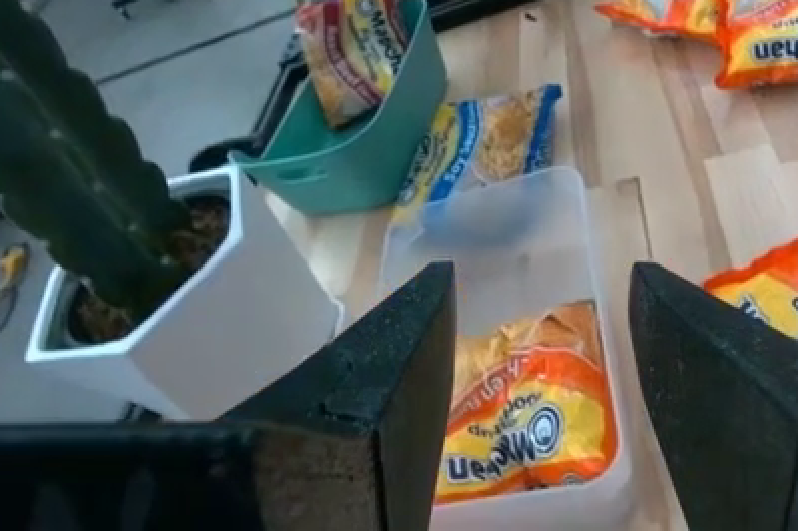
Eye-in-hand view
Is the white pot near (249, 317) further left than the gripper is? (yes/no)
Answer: Yes.
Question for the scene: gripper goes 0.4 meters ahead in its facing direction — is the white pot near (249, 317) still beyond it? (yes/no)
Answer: No.
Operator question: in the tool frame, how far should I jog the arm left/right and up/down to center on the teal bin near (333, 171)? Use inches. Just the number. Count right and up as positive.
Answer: [-4.9, -4.2]
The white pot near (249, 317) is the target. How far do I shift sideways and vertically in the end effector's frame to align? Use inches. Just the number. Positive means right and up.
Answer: [-5.4, -5.3]
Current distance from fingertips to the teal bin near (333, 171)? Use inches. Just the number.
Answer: 15.7
